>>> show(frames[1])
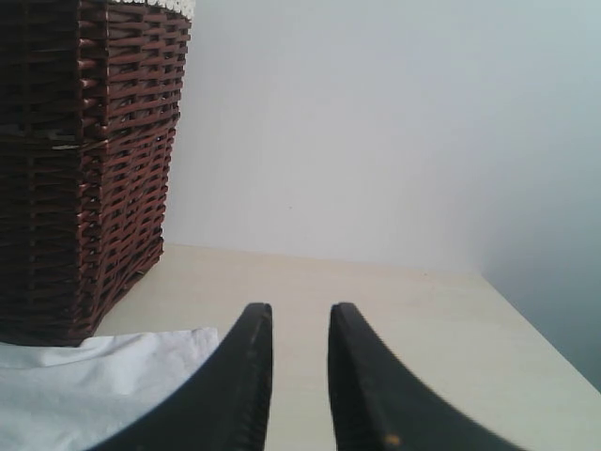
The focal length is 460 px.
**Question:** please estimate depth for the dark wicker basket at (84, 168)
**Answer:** 377 millimeters

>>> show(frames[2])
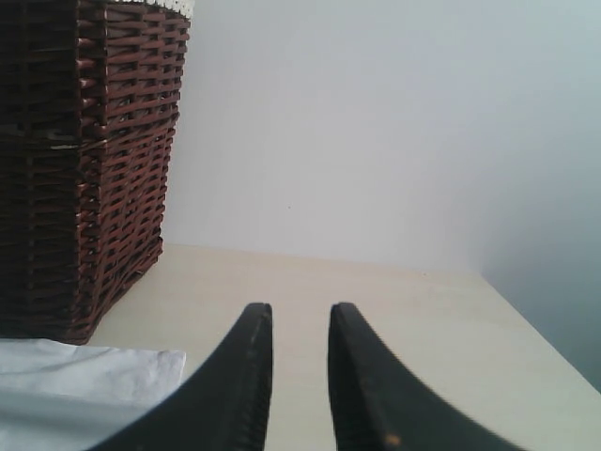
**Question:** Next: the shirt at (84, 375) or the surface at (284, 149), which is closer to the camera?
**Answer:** the shirt at (84, 375)

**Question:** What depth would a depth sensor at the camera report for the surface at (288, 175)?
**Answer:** 655 millimeters

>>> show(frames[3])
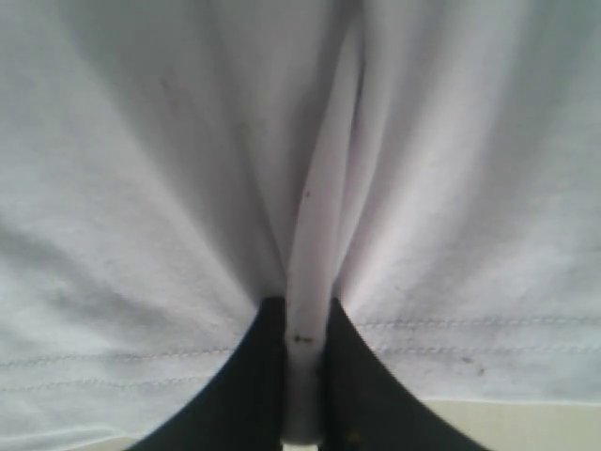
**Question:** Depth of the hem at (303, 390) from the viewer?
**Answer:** 95 millimeters

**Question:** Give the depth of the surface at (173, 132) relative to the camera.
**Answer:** 118 millimeters

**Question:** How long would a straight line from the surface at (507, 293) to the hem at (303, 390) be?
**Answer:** 70 millimeters

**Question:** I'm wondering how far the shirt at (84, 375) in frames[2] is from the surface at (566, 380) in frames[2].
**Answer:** 488 millimeters

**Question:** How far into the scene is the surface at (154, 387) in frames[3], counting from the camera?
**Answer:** 146 millimeters

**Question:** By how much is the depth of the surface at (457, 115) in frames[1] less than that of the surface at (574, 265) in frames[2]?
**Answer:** 95 millimeters

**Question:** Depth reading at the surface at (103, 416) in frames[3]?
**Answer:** 149 millimeters

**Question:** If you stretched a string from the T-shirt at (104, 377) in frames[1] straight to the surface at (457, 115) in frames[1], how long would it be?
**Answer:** 521 millimeters

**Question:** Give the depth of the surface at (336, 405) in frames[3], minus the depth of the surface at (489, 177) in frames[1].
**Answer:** -589 millimeters

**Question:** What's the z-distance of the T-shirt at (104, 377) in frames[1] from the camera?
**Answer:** 405 millimeters

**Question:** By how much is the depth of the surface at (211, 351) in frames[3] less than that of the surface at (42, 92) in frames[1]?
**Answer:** 209 millimeters

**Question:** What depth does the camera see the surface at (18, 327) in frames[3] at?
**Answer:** 132 millimeters

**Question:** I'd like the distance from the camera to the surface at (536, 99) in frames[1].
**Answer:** 626 millimeters

